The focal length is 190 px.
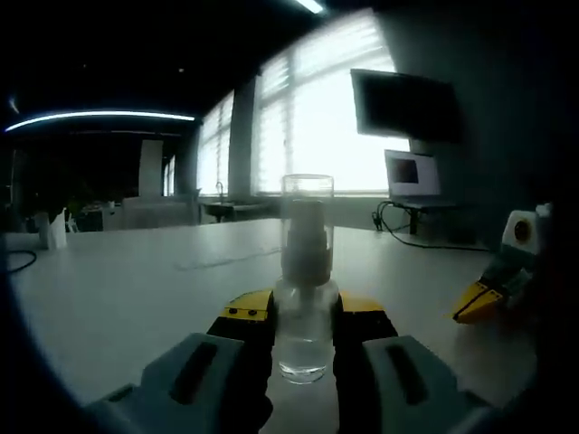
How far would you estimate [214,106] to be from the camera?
11.106 feet

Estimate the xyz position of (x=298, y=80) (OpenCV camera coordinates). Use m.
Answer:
(0.050, -1.394, 1.726)

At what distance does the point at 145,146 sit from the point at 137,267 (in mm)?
5396

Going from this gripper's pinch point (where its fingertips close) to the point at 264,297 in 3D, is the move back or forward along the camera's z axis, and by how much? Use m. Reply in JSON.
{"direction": "back", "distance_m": 0.030}

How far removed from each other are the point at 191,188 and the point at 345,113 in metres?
3.956

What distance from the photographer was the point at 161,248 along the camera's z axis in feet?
1.600

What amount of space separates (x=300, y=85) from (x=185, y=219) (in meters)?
1.682

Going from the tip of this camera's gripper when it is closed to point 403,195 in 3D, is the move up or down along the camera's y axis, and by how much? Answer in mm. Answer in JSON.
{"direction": "up", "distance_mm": 119}

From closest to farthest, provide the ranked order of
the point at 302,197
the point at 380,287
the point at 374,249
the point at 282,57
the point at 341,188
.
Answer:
the point at 302,197
the point at 380,287
the point at 374,249
the point at 341,188
the point at 282,57

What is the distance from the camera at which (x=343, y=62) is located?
4.322 feet

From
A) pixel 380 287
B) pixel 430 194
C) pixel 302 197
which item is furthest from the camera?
pixel 430 194

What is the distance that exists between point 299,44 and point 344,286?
8.242 feet

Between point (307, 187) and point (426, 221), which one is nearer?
point (307, 187)

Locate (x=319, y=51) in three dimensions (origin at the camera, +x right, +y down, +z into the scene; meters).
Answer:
(0.264, -1.656, 1.488)

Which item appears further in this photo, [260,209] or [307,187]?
[260,209]

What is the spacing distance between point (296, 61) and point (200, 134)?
3.160m

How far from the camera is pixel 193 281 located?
30.2 cm

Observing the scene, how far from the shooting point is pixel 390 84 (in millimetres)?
709

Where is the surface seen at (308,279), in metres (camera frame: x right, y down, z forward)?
(0.006, 0.030, 0.081)

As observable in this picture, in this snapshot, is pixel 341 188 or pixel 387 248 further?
pixel 341 188

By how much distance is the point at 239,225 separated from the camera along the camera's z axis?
100.2 centimetres

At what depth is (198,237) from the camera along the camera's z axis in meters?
0.677

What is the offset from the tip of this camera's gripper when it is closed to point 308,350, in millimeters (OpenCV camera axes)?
(10, 21, -45)

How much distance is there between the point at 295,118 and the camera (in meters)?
1.793

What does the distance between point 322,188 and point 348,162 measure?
1.440 metres

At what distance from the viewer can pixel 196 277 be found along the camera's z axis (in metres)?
0.322

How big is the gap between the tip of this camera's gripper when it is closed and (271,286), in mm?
206
